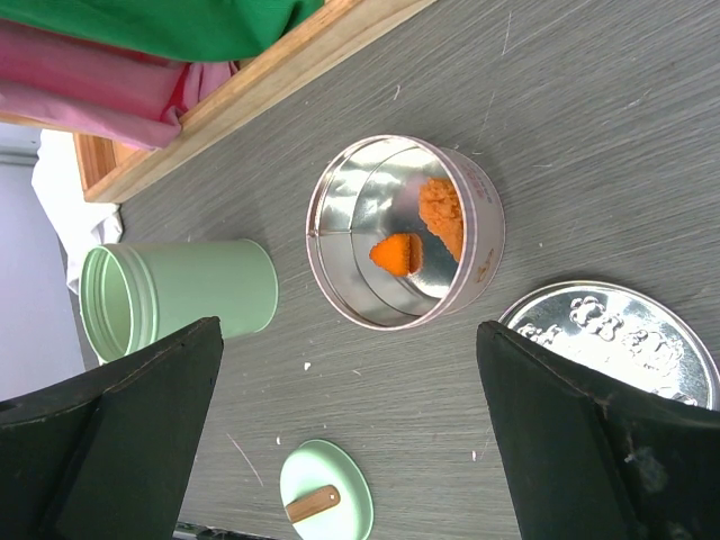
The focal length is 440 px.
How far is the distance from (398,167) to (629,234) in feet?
0.535

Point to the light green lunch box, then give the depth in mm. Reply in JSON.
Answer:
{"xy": [180, 298], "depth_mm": 381}

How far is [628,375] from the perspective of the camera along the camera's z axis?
0.898 ft

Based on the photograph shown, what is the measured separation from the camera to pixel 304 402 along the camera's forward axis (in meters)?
0.461

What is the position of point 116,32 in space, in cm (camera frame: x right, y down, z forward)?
(-18.7, -19.1, 34.4)

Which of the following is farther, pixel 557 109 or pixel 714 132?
pixel 557 109

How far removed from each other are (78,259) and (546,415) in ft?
2.674

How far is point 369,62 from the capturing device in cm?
37.3

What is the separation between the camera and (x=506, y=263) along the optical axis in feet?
1.041

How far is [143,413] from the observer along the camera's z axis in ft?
0.308

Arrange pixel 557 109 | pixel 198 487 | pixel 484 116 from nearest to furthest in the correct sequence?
1. pixel 557 109
2. pixel 484 116
3. pixel 198 487

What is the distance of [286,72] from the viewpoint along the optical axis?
0.391m

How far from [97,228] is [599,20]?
69.7 cm

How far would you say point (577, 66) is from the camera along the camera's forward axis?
0.277 meters

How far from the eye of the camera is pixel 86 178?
24.73 inches

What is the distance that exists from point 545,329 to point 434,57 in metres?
0.218

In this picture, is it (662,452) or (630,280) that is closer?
(662,452)

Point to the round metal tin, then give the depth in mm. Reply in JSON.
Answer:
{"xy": [405, 231], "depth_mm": 361}

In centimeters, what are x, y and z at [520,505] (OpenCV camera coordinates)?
(4.2, 5.8, 11.1)
